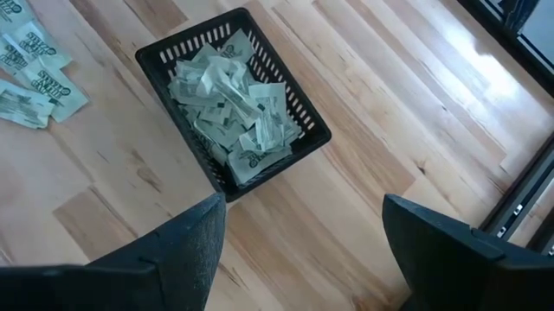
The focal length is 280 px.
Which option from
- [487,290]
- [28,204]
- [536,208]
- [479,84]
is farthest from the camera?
[479,84]

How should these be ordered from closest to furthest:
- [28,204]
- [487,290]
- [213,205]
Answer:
[487,290], [213,205], [28,204]

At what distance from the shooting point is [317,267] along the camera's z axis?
0.917 ft

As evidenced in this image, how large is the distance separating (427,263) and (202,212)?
0.223ft

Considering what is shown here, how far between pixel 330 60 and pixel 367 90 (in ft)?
0.19

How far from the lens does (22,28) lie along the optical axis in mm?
279

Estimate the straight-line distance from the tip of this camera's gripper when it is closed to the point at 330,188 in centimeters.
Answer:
19.6

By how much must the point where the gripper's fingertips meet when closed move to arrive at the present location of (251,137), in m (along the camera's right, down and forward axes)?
(-0.039, -0.035, 0.153)

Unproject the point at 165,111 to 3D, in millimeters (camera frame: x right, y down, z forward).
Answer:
(-120, -45, 289)

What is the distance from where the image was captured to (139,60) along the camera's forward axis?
241mm

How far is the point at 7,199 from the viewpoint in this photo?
0.25 m

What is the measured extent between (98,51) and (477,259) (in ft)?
1.16

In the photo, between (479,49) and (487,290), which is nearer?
(487,290)

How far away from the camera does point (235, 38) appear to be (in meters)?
0.28

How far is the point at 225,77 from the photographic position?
257 mm

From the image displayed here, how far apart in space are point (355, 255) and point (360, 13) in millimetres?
296

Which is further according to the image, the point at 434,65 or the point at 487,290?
the point at 434,65

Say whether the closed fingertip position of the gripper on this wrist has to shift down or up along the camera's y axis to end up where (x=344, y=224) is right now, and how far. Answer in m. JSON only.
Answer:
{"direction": "down", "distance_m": 0.053}

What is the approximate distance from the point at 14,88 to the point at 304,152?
0.28 meters

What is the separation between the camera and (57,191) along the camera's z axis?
255 mm

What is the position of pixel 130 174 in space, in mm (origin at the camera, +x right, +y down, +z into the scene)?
(-146, 18, 269)

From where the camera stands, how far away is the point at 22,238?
24.2 centimetres

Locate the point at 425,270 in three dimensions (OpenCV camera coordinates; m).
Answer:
(0.041, 0.033, 0.081)

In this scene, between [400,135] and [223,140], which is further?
[400,135]

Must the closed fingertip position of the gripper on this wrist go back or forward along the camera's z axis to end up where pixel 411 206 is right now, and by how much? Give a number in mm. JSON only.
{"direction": "back", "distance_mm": 18}

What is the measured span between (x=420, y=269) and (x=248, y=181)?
19.3 centimetres

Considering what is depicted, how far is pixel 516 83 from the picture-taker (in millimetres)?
376
